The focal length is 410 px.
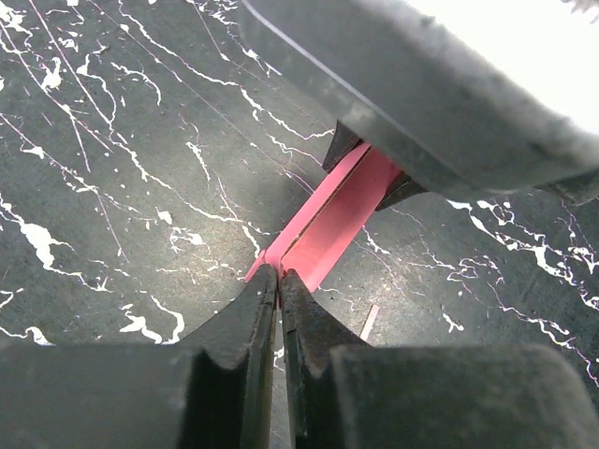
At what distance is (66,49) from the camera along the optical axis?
243 millimetres

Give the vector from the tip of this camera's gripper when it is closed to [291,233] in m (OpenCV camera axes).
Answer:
(0.005, -0.016, 0.007)

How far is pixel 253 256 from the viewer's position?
0.777 feet

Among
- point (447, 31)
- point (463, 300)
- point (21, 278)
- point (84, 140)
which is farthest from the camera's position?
point (463, 300)

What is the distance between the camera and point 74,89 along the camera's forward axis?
23.8 cm

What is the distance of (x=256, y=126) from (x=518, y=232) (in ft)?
0.613

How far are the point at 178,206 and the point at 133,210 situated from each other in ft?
0.083

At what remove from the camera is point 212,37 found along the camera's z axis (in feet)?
0.866

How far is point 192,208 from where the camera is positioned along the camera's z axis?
0.774ft

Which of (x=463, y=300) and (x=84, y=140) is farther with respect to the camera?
(x=463, y=300)

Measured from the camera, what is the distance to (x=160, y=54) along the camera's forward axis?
0.833 feet

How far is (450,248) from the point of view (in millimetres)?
263

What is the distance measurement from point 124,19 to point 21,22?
6.1 cm

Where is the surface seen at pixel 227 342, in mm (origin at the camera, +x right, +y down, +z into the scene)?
(-14, 23, 79)

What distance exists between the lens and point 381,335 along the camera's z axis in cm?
24.1

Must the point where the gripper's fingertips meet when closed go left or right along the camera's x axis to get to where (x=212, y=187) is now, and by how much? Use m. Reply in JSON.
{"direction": "left", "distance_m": 0.044}

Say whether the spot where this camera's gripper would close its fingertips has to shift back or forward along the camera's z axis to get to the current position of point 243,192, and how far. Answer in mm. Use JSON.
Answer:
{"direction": "forward", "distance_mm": 95}

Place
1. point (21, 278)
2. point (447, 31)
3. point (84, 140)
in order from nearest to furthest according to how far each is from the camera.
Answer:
point (447, 31) < point (21, 278) < point (84, 140)

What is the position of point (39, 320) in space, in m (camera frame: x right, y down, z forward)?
(-0.137, 0.051, 0.207)

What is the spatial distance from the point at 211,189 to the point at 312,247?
4.13 inches

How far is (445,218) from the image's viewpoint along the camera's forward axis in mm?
266

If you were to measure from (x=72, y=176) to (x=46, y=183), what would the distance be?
1.5cm

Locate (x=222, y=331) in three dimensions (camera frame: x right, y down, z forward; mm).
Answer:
(-17, 23, 86)

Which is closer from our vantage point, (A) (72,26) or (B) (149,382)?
(B) (149,382)

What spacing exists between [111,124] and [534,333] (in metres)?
0.293

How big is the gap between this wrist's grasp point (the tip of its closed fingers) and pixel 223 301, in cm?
9.0
